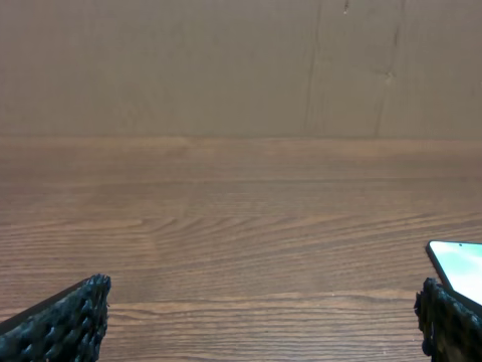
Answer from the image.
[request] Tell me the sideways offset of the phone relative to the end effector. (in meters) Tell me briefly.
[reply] 0.211 m right to line up with the phone.
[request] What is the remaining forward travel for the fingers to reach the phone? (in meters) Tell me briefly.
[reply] Estimated 0.187 m.
